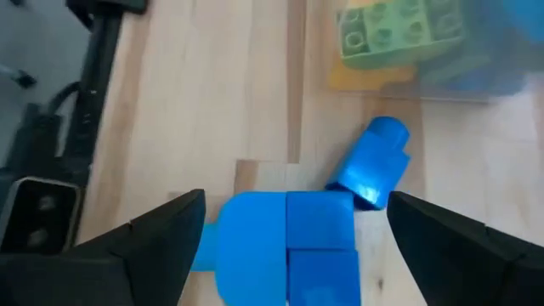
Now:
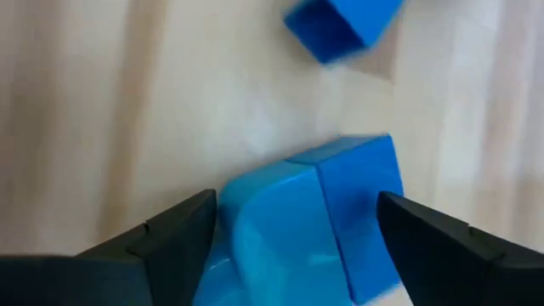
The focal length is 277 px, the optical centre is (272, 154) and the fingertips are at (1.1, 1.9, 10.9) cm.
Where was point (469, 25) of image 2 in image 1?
[504, 142]
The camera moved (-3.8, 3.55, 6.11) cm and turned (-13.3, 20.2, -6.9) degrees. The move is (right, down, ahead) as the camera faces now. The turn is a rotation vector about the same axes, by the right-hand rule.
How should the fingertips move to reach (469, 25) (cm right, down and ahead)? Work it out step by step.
Same point in image 1: (504, 142)
Lens distortion: small
With the camera's turn undone = (504, 142) rotated by (13.3, -20.2, 6.9) degrees = (378, 102)
Shift in x = 378 - 469 = -91 px
Pixels from centre = 378 - 272 = 106 px
Depth = (focal length * move right - pixels from centre * move ahead) / shift = (277 * (-3.8) - 106 * 6.11) / (-91) = (-1052.6 - 647.66) / (-91) = -1700.26 / (-91) = 18.7 cm
Right of the camera: about 13.5 cm
Down from the camera: about -8.9 cm
Offset = (right, down, depth) - fingertips = (13.5, -8.9, 18.7) - (1.1, 1.9, 10.9) = (12.4, -10.8, 7.8) cm
Between the fingers? no
